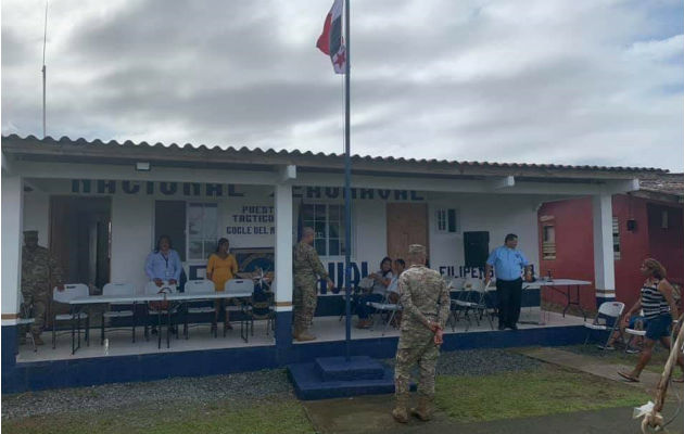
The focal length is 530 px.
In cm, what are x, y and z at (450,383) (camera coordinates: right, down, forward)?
(134, 207, 654)

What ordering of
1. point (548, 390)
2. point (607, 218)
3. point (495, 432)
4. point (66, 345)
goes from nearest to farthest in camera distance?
point (495, 432), point (548, 390), point (66, 345), point (607, 218)

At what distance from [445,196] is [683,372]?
5.61 m

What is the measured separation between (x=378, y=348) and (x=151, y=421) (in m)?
3.59

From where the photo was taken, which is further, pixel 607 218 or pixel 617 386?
pixel 607 218

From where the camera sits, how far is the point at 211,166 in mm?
7305

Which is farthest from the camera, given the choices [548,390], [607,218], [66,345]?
[607,218]

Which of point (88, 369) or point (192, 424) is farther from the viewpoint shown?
point (88, 369)

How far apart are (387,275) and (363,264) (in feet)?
3.46

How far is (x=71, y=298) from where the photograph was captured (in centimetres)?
705

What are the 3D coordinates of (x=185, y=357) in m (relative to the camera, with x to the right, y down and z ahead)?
(-2.07, 1.85, 6.93)

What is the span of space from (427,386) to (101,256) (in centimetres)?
776

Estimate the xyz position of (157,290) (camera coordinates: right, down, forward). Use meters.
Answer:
(-2.71, 1.08, 7.75)

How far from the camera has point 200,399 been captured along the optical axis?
5.98 meters

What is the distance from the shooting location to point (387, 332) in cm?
848

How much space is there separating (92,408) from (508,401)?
452cm

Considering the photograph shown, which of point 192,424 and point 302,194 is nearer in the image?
point 192,424

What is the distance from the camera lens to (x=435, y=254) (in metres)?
10.8

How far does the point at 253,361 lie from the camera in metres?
7.23

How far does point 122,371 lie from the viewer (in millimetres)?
6676

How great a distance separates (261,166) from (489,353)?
4543 millimetres

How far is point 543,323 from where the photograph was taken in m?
9.30

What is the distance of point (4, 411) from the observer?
5645 mm
